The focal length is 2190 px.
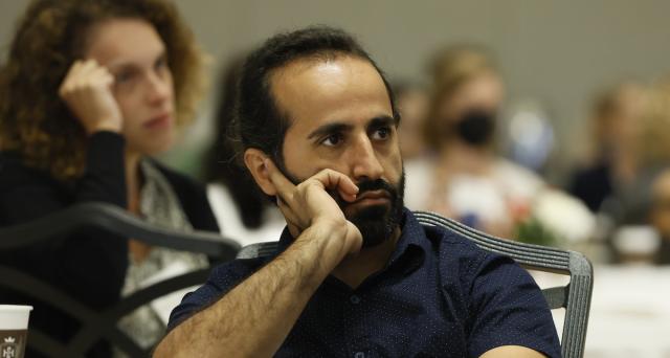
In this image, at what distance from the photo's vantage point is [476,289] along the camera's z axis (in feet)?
10.8

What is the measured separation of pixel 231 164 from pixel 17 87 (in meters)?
1.27

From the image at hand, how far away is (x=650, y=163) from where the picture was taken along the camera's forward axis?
28.9 feet

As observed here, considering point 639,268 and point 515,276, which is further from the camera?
point 639,268

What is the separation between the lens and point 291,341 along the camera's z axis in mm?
3291

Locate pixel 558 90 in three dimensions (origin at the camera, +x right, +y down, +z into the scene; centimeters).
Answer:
(157, -62, 1541)

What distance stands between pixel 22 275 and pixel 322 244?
4.32 feet

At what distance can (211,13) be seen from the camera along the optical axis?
567 inches

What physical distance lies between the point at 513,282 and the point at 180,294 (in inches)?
73.8

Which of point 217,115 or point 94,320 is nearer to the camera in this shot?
point 94,320

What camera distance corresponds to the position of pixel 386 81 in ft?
11.8

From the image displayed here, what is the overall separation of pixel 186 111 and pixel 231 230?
736mm

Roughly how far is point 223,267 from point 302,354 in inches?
11.0

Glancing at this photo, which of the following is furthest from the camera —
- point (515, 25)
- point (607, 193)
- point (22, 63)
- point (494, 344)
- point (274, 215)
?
point (515, 25)

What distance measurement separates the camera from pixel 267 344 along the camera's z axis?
119 inches

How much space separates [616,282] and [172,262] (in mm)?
2072

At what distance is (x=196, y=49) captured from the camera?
18.6ft

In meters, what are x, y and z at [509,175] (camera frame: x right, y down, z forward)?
(0.80, -0.02, 10.08)

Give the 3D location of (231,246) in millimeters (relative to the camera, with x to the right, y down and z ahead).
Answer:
(-197, 129, 4191)

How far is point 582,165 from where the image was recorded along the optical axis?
534 inches

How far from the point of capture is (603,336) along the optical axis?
540 centimetres

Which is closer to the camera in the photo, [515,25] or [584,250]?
[584,250]

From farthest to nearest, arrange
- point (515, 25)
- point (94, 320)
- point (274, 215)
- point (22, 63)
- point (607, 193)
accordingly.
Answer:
1. point (515, 25)
2. point (607, 193)
3. point (274, 215)
4. point (22, 63)
5. point (94, 320)
